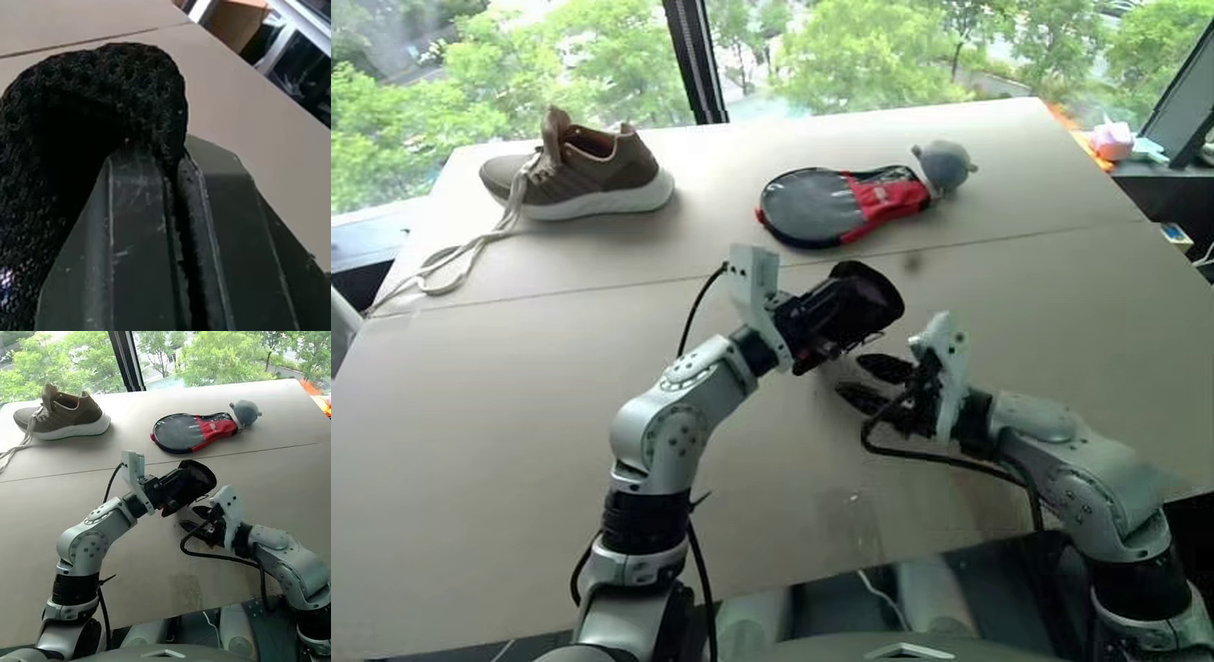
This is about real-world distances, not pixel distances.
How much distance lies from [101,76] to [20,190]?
0.076ft

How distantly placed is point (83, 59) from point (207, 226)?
0.041 meters

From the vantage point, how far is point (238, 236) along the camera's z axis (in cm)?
7.0

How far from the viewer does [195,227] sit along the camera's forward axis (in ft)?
0.236

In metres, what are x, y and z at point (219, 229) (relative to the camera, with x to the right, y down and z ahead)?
(0.006, 0.007, 0.070)

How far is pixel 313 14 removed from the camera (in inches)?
41.84

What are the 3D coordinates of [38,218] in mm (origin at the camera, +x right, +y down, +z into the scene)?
(-20, 8, 97)

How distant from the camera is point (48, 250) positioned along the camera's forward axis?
9.5cm

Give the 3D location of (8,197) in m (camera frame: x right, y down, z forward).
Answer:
(-0.026, 0.005, 0.099)

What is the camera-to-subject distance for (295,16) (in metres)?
1.059

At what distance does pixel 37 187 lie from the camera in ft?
0.324

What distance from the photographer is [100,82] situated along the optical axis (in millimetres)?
94

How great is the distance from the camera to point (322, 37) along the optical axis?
1.064 m

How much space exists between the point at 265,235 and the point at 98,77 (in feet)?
0.128

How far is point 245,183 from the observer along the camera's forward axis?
0.258 feet

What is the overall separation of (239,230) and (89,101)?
36 mm
